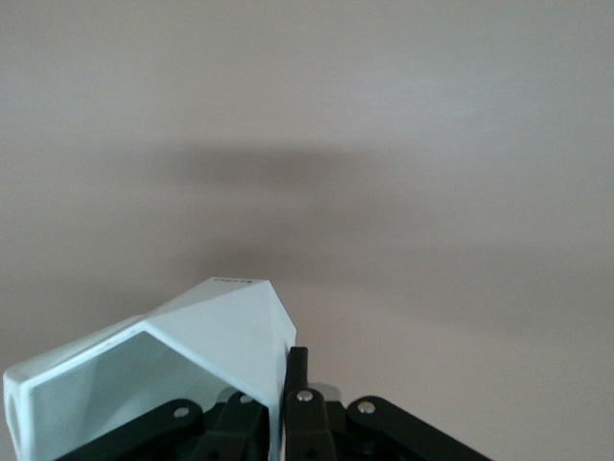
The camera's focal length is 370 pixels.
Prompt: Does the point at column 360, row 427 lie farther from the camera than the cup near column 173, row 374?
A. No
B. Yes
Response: A.

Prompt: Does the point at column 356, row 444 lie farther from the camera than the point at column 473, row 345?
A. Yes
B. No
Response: B.

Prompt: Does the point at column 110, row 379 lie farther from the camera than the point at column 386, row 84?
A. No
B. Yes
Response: A.

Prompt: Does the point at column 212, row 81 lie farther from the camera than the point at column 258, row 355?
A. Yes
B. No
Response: A.

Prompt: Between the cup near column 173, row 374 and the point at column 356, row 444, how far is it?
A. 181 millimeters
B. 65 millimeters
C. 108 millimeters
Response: C.

